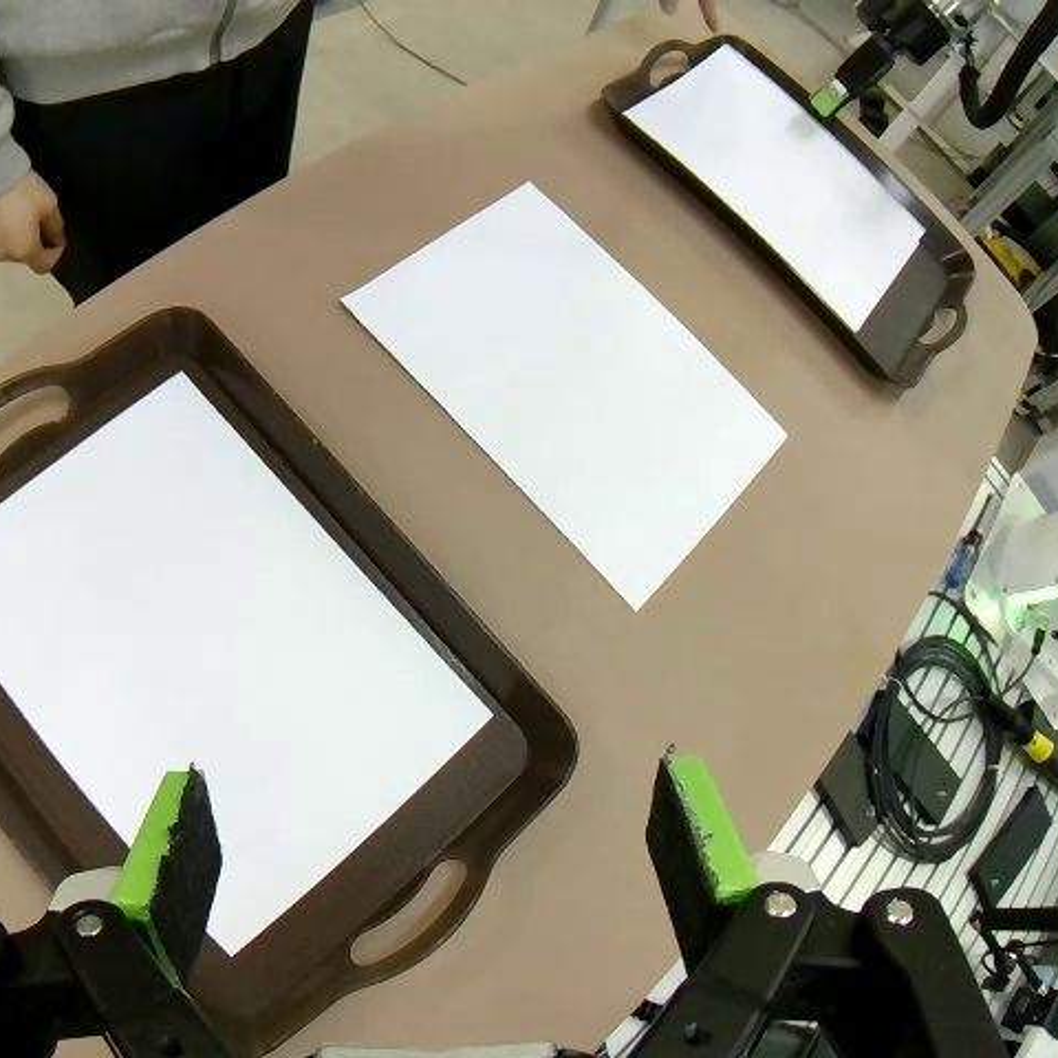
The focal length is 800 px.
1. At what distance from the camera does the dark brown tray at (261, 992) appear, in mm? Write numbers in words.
four hundred millimetres
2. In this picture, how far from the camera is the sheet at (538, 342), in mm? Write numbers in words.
five hundred sixty-five millimetres
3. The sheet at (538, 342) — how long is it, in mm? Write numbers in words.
two hundred ninety-two millimetres
